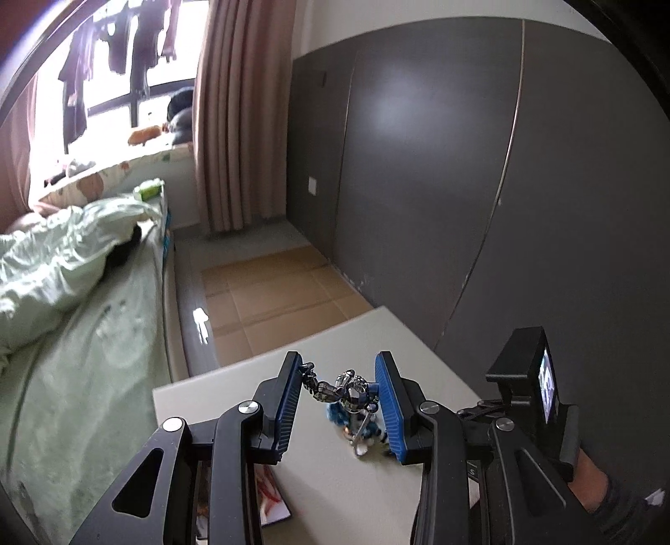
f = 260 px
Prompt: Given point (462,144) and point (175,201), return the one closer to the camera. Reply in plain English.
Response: Comparing how far point (462,144) and point (175,201) are from the camera, the nearer is point (462,144).

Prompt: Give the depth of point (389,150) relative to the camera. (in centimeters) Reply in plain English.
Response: The camera is separated from point (389,150) by 79.8 cm.

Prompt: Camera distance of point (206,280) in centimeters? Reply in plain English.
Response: Point (206,280) is at a depth of 121.5 cm.

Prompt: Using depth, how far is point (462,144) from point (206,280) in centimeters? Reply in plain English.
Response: The distance from point (462,144) to point (206,280) is 125.6 cm.

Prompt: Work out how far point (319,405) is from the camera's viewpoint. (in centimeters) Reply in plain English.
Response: From where the picture was taken, point (319,405) is about 32.7 cm away.

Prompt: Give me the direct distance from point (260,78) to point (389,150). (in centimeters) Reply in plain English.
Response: The direct distance between point (260,78) and point (389,150) works out to 100.4 cm.

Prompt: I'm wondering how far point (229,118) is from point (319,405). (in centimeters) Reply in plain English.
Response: Point (319,405) and point (229,118) sit about 147.9 cm from each other.

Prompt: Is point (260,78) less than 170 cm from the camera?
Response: Yes

